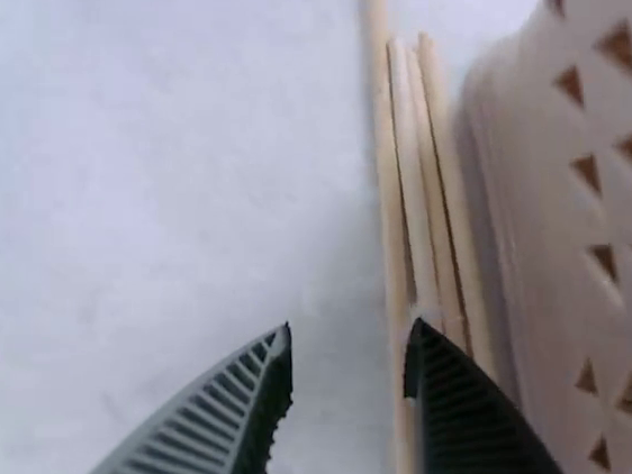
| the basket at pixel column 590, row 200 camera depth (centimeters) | 9.1 |
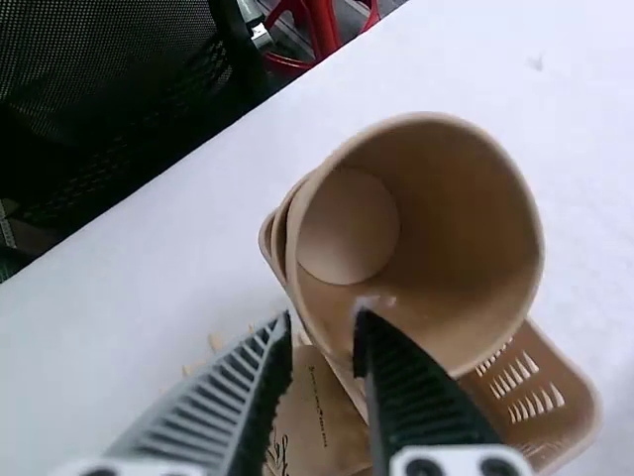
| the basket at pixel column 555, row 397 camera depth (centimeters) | 19.3 |
